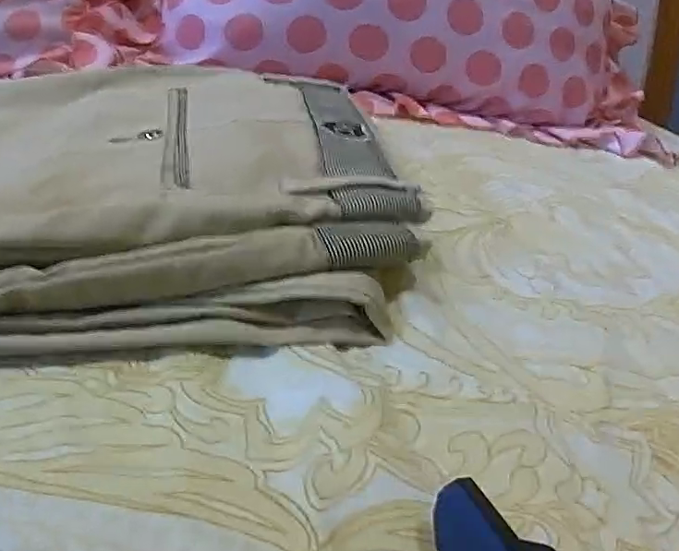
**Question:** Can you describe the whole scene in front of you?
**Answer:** A stack of folded beige clothing with striped trim sits on a bed covered by a pale yellow patterned bedspread. Behind it are pink pillows with darker polka dots and ruffled edges. The tip of something dark blue and black pokes in at the bottom of the view.

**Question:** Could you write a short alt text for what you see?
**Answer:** Folded beige garments on a bed with pink polka-dot pillows.

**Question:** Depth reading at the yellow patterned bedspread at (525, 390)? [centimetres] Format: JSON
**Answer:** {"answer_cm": 16.9}

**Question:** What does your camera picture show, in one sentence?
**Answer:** It shows folded beige clothing lying on a yellow patterned bedspread, with polka-dot pillows behind it.

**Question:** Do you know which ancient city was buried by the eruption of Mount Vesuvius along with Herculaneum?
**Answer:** Pompeii

